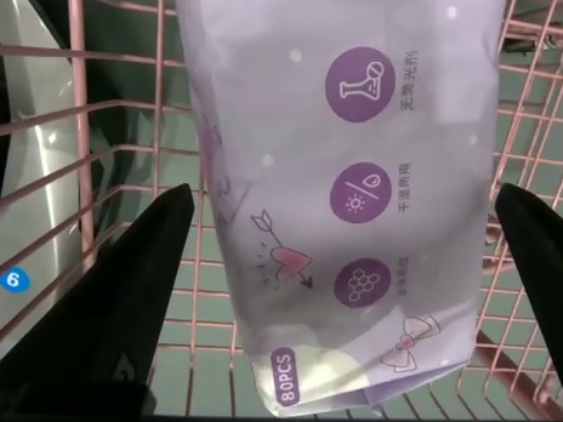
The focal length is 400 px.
Prompt: how far apart the lavender wipes pack seen at (348, 273) and the spot at (273, 78)
Response: 0.064 m

Prompt: i need the depth for the spot at (0, 223)
Response: 0.618 m

Prompt: Tell me the distance from the viewpoint to the lavender wipes pack seen at (348, 273).
Response: 0.127 m

Prompt: Does the gap between the lens and the spot at (376, 325) exceed 0.18 m? Return a boolean.
Response: false

Prompt: How much farther off is the spot at (273, 272) than the spot at (273, 78)?
Response: 0.021 m

